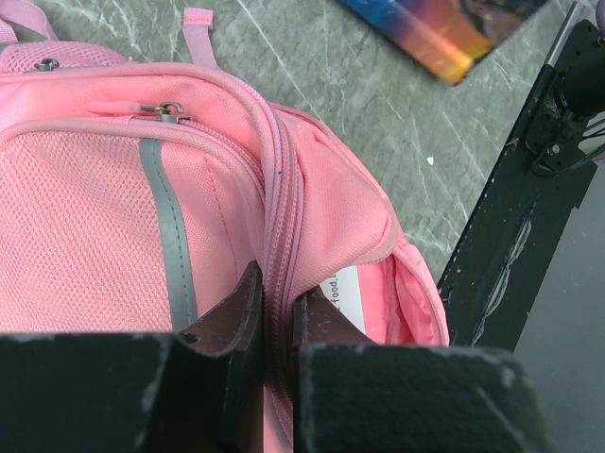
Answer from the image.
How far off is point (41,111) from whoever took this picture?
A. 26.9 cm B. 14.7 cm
B.

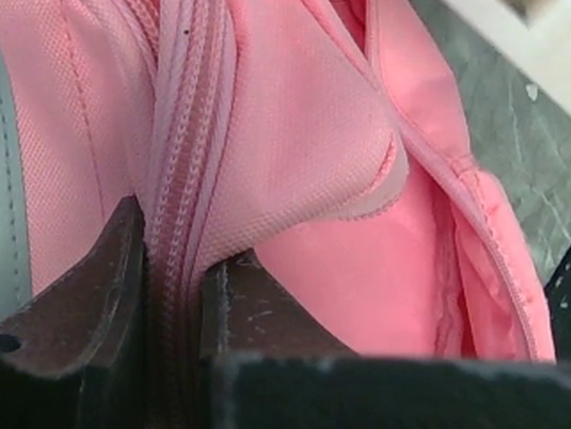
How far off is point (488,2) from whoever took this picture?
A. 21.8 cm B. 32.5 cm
A.

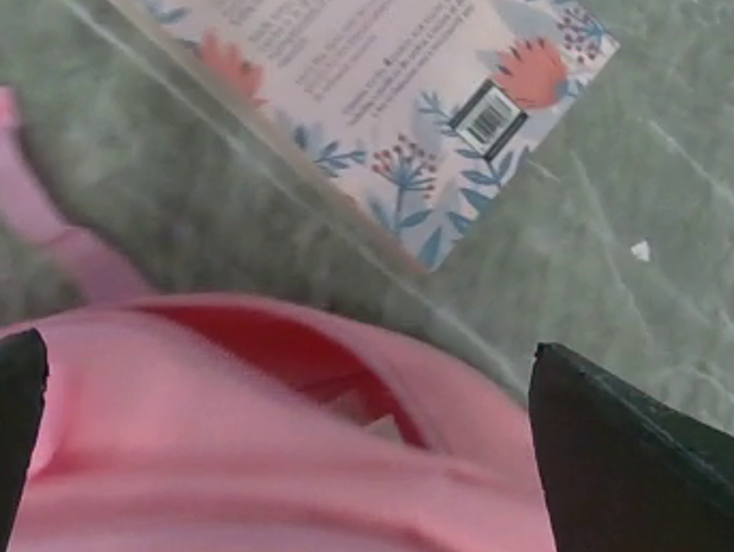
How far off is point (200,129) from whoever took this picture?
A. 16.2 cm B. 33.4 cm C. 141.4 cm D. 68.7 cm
B.

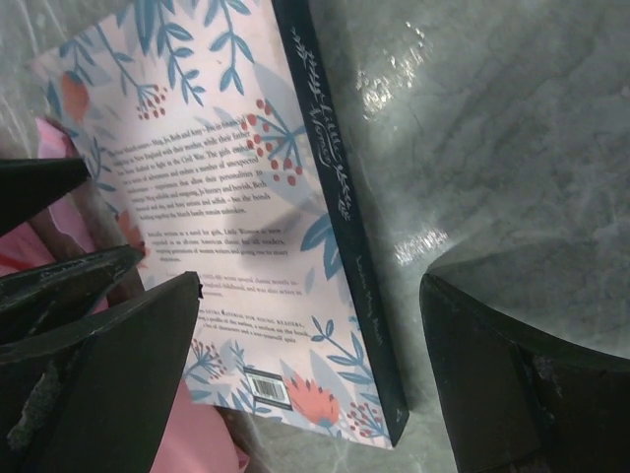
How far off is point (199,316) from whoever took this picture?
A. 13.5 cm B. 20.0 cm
B.

